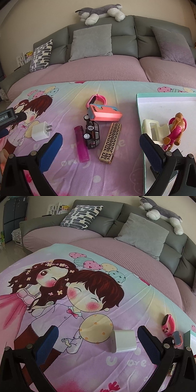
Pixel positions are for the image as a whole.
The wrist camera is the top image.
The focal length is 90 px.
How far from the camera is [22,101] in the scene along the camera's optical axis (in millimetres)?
347

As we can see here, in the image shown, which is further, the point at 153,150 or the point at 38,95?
the point at 38,95

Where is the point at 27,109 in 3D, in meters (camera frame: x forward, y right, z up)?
(0.292, -0.286, -0.037)

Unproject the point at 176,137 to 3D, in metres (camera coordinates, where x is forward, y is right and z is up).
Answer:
(0.099, 0.127, -0.061)

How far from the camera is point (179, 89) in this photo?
0.240 m

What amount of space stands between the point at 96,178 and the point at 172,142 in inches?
5.54

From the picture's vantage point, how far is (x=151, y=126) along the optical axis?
0.456 ft

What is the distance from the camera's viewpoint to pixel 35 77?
2.437 feet

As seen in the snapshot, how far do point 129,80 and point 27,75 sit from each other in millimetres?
1286

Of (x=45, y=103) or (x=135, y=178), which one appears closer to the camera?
(x=135, y=178)

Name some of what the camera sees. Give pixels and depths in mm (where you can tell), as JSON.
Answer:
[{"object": "pink watch", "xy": [96, 100], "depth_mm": 268}, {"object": "plush husky", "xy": [100, 12]}, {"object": "pink box", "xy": [104, 114], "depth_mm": 174}, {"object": "teal-rimmed tray", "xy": [140, 120], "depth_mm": 151}, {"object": "purple lighter", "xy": [81, 145], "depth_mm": 156}, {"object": "gold patterned lighter", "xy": [110, 142], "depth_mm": 147}]

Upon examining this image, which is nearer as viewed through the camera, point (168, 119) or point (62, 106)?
point (168, 119)

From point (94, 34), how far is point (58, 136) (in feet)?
2.902

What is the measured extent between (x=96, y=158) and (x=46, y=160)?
4.04 inches

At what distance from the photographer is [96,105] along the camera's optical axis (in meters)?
0.193

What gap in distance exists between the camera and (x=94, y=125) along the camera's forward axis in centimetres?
17.1

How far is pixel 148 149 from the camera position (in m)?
0.074

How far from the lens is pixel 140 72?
1.413ft
